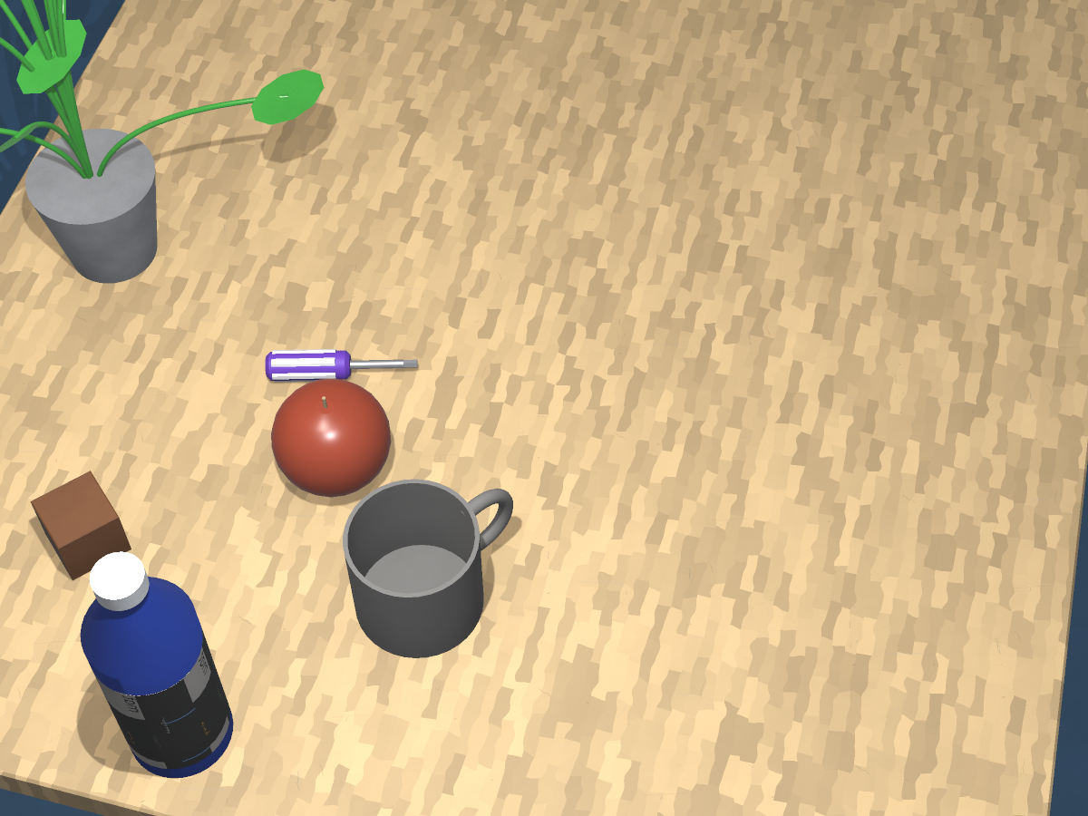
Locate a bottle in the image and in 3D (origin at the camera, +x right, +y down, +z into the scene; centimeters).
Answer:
(155, 668), at (-22.0, 14.8, 99.3)

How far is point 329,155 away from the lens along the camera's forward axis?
1.411 m

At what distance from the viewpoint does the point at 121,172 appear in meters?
1.287

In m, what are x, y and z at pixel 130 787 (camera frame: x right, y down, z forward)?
(-0.261, 0.239, 1.105)

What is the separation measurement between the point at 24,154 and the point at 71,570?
1229mm

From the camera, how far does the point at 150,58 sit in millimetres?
1475

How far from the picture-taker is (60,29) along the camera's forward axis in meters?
1.169

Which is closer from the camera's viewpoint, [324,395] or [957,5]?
[324,395]

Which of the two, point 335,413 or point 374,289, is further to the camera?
point 374,289

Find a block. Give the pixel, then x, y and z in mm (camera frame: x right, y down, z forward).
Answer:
[81,524], at (-307, 77, 1164)

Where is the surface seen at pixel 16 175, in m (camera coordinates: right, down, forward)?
(-0.677, -0.299, 2.252)

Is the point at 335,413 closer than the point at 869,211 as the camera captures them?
Yes

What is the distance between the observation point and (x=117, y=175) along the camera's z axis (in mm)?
1286

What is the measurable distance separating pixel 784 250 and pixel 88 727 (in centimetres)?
62.2

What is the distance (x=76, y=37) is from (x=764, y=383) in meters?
0.541

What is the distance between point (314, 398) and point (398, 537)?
110 mm

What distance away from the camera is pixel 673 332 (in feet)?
4.292

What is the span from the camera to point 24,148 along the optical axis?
7.476ft

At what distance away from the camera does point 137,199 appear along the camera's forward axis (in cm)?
127.3
